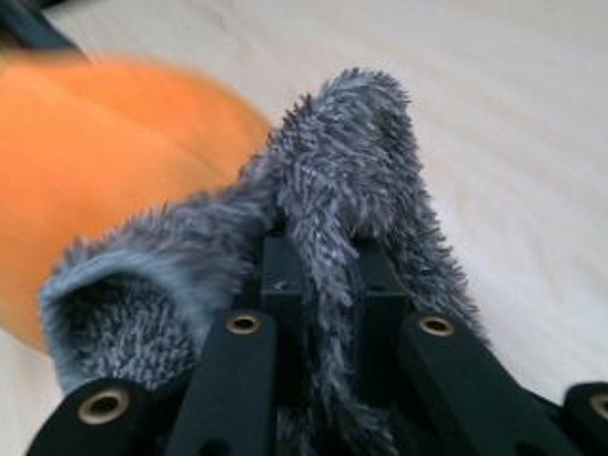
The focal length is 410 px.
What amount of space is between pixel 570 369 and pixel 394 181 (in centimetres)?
10.7

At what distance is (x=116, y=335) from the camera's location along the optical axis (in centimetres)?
8.7

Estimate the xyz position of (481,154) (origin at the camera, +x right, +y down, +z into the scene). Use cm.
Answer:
(9.1, -3.8, 21.9)

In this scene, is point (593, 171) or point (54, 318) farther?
point (593, 171)

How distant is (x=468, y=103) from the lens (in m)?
0.25

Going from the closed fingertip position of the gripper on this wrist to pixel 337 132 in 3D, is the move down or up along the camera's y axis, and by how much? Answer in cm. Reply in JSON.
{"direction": "up", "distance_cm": 2.8}

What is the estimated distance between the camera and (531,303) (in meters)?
0.17

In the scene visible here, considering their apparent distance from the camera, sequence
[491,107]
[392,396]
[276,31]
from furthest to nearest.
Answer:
[276,31]
[491,107]
[392,396]

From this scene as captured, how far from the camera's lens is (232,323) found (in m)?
0.07

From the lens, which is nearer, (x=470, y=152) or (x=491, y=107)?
(x=470, y=152)

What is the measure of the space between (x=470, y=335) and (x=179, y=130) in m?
0.09

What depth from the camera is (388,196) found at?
93 mm

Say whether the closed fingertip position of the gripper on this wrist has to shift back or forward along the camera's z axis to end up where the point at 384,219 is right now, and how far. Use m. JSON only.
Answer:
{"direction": "back", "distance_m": 0.021}

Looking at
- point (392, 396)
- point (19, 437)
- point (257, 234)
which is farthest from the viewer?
point (19, 437)

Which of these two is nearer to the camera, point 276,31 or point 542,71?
point 542,71

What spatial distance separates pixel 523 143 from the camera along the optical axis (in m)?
0.22

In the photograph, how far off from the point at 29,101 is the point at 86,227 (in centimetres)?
4.4

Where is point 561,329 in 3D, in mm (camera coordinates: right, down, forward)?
(94, 37, 158)

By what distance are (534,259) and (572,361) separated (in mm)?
44

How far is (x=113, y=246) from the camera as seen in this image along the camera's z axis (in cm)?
8.6

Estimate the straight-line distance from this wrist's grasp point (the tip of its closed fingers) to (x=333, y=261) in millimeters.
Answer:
31

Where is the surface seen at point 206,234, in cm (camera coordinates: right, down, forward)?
(-2.2, 0.1, 9.1)

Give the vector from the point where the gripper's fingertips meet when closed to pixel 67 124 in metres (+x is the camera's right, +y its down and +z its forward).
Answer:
(-0.071, -0.037, 0.004)

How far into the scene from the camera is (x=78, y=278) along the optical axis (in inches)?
3.26

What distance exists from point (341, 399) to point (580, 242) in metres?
0.15

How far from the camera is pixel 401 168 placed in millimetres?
99
